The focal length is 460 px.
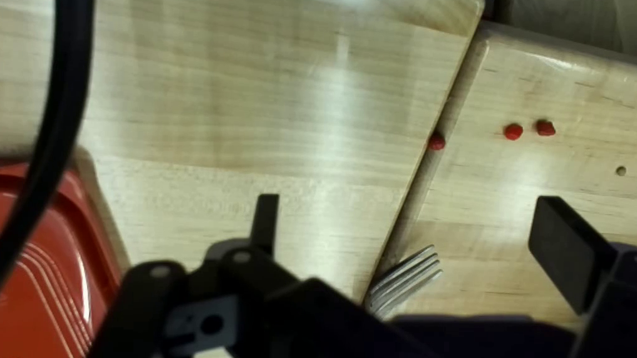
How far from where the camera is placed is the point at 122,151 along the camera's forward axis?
19.0 cm

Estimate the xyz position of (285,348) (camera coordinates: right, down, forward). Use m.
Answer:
(-0.007, 0.035, 0.096)

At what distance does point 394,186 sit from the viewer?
0.235 metres

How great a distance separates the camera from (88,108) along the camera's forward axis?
178 millimetres

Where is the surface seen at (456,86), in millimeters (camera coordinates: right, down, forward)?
(66, -44, 217)

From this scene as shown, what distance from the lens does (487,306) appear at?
31.0 cm

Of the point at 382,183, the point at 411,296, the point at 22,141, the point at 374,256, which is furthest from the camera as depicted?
the point at 411,296

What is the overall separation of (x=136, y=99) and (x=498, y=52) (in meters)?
0.159

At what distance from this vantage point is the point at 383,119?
21.2 centimetres

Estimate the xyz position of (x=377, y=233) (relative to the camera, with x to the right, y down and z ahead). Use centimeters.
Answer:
(3.2, 3.0, 24.8)

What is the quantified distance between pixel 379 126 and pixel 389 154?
0.69 inches

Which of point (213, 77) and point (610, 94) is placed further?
point (610, 94)

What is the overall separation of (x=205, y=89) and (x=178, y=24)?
27 mm

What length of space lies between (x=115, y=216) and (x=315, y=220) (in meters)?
0.092

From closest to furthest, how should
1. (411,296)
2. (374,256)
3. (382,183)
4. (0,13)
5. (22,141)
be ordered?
(0,13) → (22,141) → (382,183) → (374,256) → (411,296)

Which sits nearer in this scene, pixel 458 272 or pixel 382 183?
pixel 382 183

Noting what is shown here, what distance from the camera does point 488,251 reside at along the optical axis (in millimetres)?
280

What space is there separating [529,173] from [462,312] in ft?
0.358

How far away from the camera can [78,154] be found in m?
0.186

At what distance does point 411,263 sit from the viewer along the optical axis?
0.264 meters

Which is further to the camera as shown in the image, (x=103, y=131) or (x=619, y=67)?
(x=619, y=67)

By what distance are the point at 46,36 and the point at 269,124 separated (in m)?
0.087

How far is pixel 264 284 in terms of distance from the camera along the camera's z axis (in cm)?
10.4
